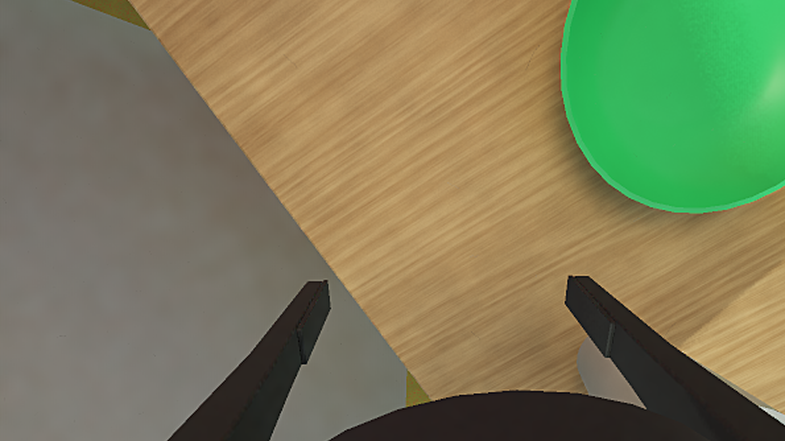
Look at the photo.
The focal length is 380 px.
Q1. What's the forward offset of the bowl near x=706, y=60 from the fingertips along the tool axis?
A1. 4.9 in

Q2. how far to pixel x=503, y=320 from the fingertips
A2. 6.0 in

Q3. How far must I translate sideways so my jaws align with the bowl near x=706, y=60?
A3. 6.5 in right

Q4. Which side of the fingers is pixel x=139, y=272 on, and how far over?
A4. 9.9 in left

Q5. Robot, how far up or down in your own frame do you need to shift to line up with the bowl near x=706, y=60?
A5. 3.7 in up

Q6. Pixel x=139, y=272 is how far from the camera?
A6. 12.9 in

